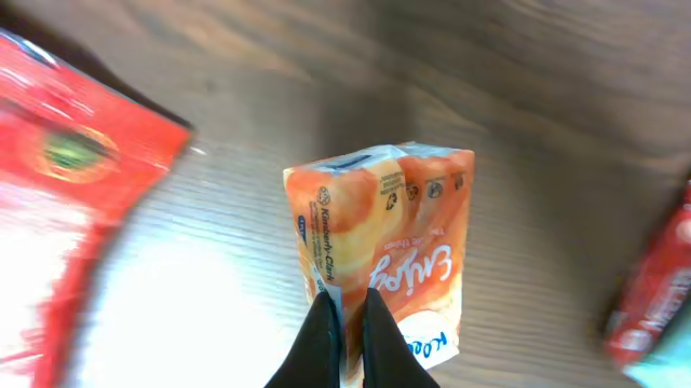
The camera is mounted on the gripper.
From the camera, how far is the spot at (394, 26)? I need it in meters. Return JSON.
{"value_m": 0.201}
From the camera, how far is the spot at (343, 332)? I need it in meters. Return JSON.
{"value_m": 0.088}
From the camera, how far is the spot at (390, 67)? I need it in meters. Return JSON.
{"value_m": 0.202}
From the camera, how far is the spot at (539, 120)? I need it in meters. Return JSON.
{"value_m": 0.222}
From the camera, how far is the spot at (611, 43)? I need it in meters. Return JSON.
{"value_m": 0.229}
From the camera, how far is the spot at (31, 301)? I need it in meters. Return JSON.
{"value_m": 0.147}
